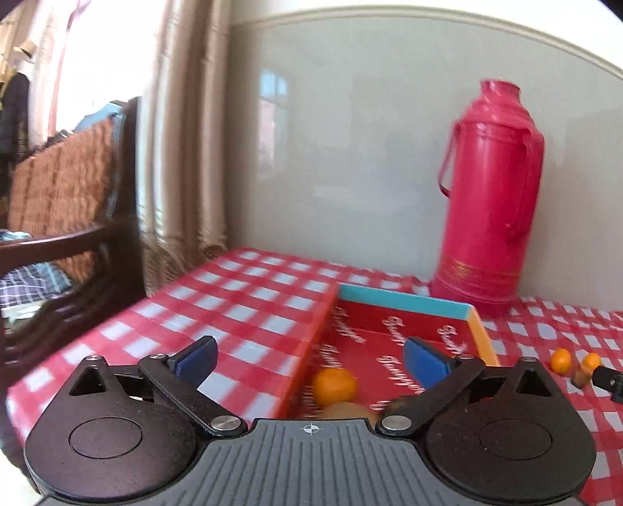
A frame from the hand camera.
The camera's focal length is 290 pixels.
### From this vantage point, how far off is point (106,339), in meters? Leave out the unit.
0.273

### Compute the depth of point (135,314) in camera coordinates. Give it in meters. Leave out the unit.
0.332

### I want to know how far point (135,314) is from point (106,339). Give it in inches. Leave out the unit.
2.5

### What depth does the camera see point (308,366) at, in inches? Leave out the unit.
9.1

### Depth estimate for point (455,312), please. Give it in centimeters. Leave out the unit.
30.1

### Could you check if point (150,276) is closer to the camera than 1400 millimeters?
Yes

